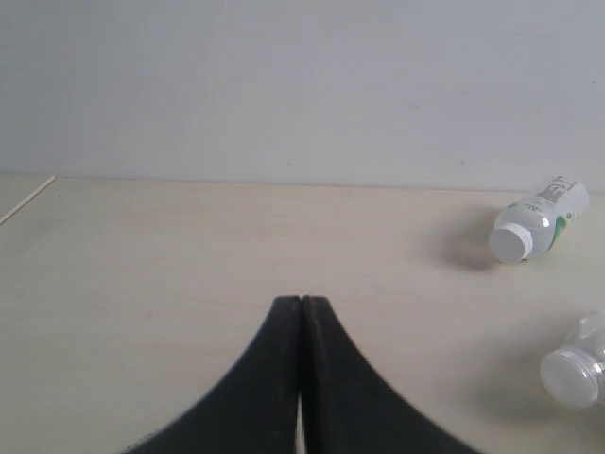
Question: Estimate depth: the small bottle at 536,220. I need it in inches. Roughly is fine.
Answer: 20

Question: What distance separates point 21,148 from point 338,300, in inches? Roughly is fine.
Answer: 21

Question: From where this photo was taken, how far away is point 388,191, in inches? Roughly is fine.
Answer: 27

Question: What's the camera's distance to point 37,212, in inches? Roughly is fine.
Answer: 24

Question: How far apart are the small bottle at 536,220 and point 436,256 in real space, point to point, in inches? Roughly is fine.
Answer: 4

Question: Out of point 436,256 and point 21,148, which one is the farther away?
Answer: point 21,148

